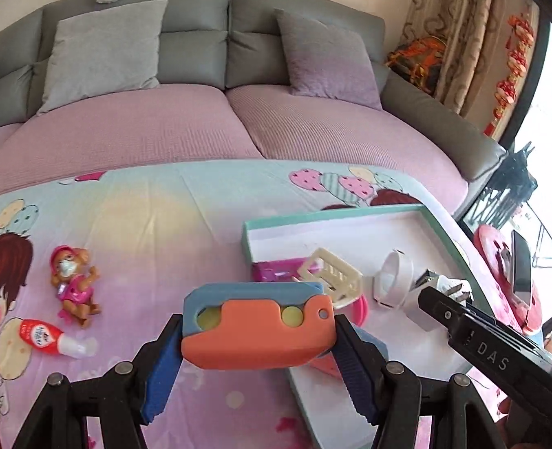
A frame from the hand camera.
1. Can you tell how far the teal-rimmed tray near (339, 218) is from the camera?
About 294 millimeters
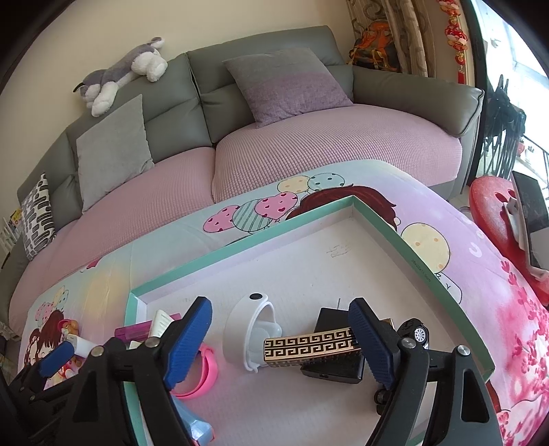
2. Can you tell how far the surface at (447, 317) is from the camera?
About 126 millimeters
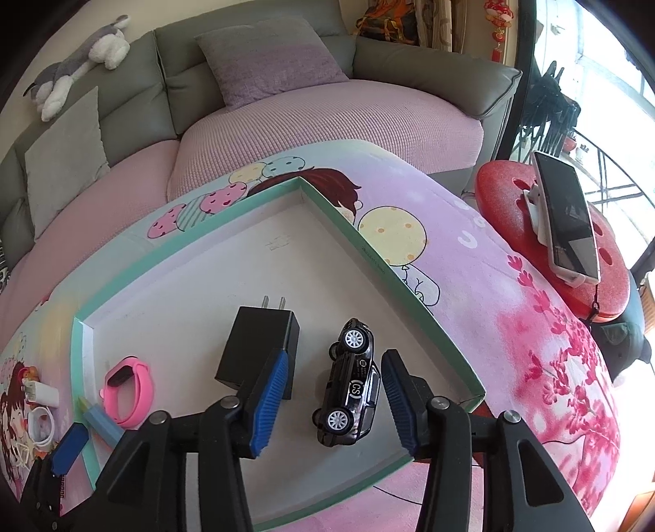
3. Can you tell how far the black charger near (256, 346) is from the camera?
About 138 millimeters
